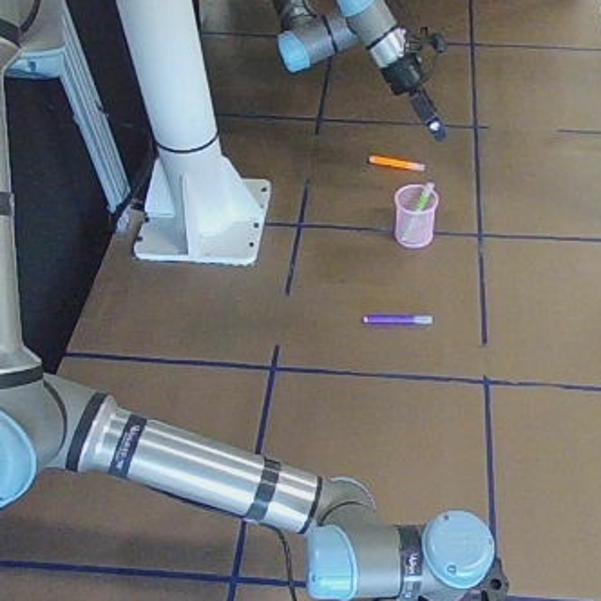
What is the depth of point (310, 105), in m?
1.75
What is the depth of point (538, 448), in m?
1.16
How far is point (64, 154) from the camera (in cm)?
139.3
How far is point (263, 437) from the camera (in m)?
1.17
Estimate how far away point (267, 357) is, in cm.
126.8
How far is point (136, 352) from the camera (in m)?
1.27
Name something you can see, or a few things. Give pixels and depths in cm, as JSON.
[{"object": "purple highlighter pen", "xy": [368, 319], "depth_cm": 132.0}]
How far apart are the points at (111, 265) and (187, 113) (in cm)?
37.1
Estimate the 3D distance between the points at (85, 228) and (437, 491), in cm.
103.0
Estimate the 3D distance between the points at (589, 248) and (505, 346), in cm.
34.6
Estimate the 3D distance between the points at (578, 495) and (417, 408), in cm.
31.0
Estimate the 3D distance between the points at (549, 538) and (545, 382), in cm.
30.8
